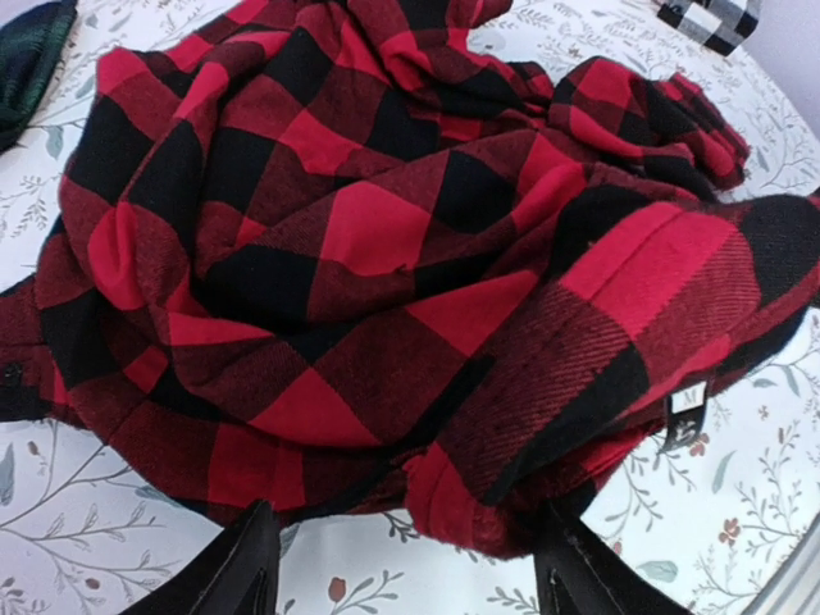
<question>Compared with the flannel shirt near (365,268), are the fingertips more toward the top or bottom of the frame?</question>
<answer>bottom</answer>
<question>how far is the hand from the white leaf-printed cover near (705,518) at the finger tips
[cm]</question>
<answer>20.0 cm</answer>
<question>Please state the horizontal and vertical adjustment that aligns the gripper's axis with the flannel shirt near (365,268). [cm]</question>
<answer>left by 1.5 cm; up by 2.9 cm</answer>
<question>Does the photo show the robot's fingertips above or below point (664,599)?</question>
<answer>above</answer>
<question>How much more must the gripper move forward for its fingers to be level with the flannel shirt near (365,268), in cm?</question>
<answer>8.7 cm</answer>
